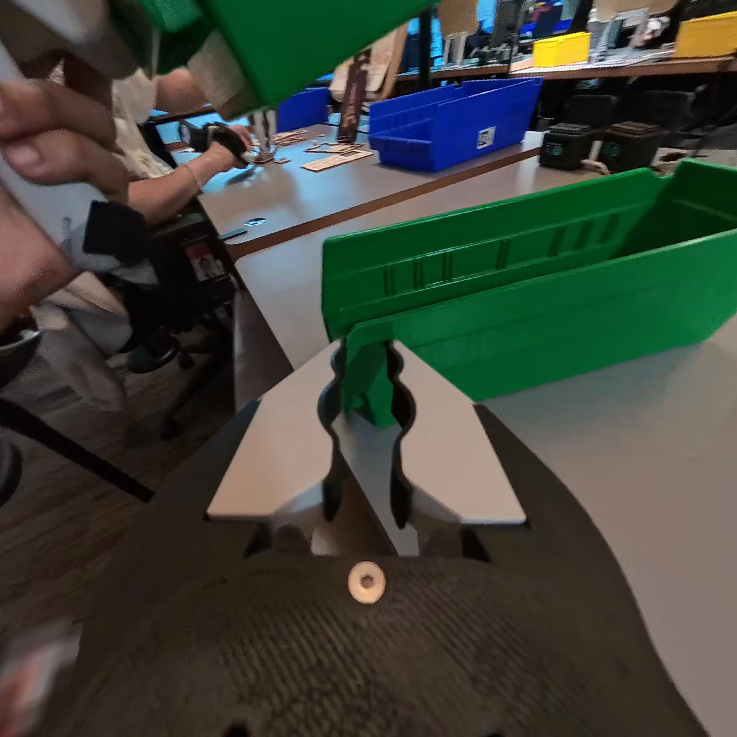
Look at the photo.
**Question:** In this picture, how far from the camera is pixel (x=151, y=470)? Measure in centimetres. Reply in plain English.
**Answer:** Pixel (x=151, y=470) sits 108 cm from the camera.

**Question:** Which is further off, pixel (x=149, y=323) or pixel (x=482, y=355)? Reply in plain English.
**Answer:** Comparing pixel (x=149, y=323) with pixel (x=482, y=355), the object at greater depth is pixel (x=149, y=323).

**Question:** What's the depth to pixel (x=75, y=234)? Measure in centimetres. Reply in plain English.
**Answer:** Pixel (x=75, y=234) lies at roughly 14 cm from the camera.

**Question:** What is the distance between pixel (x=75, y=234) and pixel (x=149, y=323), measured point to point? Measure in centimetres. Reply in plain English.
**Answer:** distance from pixel (x=75, y=234) to pixel (x=149, y=323) is roughly 81 cm

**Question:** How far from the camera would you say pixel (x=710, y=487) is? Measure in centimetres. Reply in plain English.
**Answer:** From the lens, pixel (x=710, y=487) is about 17 cm away.

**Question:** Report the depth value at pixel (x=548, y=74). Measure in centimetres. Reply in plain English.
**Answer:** The camera sees pixel (x=548, y=74) at a depth of 153 cm.

